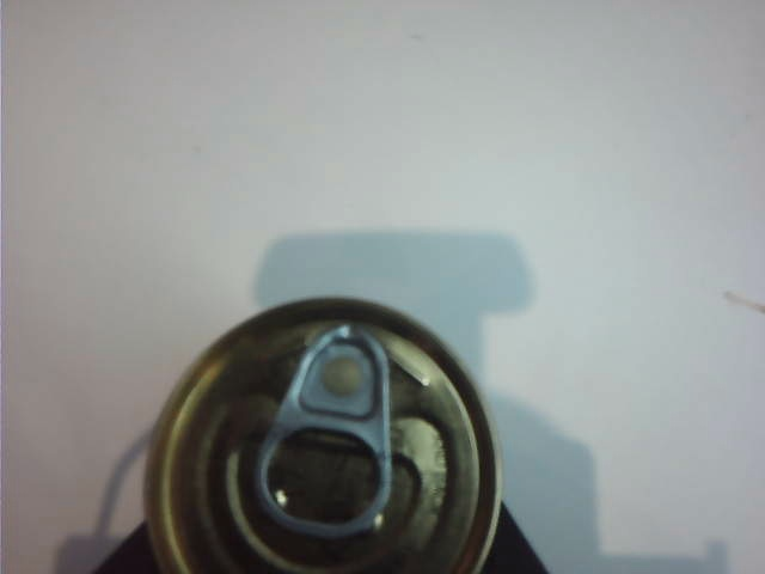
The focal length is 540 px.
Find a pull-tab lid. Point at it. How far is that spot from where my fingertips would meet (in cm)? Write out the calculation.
Where the fingertips would meet: at (338, 497), depth ≈ 9.6 cm
Pull-tab lid: at (325, 443), depth ≈ 8.4 cm
Ahead = object depth - fingertip depth = 8.4 - 9.6 = -1.2 cm
Right of the fingertips ≈ -0.1 cm
Down from the fingertips ≈ -1.3 cm
Total distance = sqrt(ahead^2 + right^2 + down^2) = sqrt((-1.2)^2 + (-0.1)^2 + (-1.3)^2) = 1.8 cm
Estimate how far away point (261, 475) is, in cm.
8.3
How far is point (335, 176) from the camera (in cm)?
18.0
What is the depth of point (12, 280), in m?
0.180
